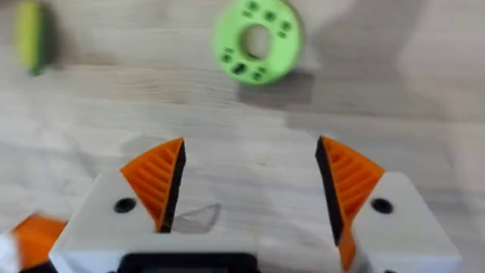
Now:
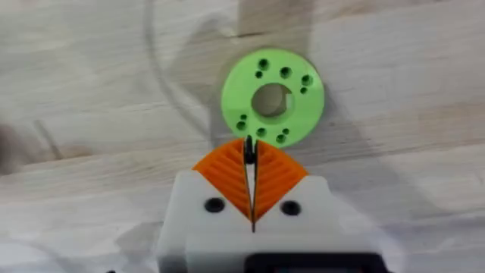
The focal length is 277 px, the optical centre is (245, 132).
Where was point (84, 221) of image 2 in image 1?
[102, 122]
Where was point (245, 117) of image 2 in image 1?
[231, 51]
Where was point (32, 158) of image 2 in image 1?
[76, 59]
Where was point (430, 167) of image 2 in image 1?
[399, 142]
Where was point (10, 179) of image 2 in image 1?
[58, 73]
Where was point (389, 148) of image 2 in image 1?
[360, 113]
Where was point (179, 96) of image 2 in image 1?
[187, 27]
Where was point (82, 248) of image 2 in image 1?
[97, 146]
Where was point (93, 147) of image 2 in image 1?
[118, 59]
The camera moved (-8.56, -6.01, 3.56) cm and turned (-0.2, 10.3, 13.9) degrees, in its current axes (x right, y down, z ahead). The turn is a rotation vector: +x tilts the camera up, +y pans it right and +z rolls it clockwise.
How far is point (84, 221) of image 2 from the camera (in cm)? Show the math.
In image 1: (102, 122)
Lens distortion: small
Without the rotation = (102, 122) rotated by (0.2, -10.3, -13.9) degrees = (34, 165)
Disparity in y = 165 - 221 = -56 px
Pixels from centre = 165 - 132 = 33 px
Depth = (focal length * move down - pixels from centre * move ahead) / disparity = (277 * (-6.01) - 33 * 3.56) / (-56) = (-1664.77 - 117.48) / (-56) = -1782.25 / (-56) = 31.8 cm
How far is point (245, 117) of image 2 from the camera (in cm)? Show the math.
In image 1: (231, 51)
Lens distortion: small
Without the rotation = (231, 51) rotated by (0.2, -10.3, -13.9) degrees = (160, 59)
Disparity in x = 160 - 245 = -85 px
Pixels from centre = 160 - 245 = -85 px
Depth = (focal length * move right - pixels from centre * move ahead) / disparity = (277 * (-8.56) - (-85) * 3.56) / (-85) = (-2371.12 - (-302.6)) / (-85) = -2068.52 / (-85) = 24.3 cm
